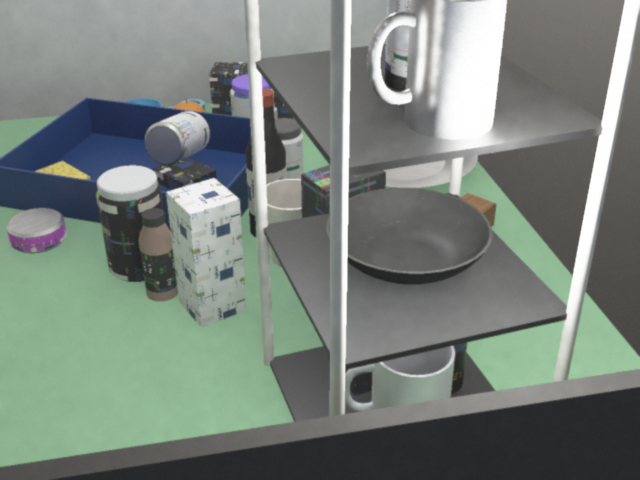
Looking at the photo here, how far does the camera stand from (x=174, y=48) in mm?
1830

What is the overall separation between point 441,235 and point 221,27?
1094 mm

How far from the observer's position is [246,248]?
126.8cm

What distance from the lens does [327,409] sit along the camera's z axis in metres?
0.961

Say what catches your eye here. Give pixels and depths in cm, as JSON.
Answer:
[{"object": "box", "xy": [207, 251], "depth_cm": 105.0}, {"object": "bowl", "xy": [413, 235], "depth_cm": 90.7}]

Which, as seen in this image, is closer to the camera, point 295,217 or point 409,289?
point 409,289

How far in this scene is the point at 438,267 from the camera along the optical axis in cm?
85.4

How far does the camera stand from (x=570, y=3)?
15.418 ft

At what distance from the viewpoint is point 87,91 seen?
1840mm

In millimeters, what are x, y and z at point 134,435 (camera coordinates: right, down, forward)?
(-209, 221, 937)

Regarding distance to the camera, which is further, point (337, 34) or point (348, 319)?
point (348, 319)

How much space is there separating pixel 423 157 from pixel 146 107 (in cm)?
100.5

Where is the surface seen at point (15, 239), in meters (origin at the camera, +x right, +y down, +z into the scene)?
(-0.457, -0.001, 1.247)

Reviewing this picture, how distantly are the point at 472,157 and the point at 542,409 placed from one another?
34.50 inches

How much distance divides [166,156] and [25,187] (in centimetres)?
23.1

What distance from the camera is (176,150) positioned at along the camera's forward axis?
4.544 ft

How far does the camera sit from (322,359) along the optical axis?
1.036 m

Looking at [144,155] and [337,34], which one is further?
[144,155]
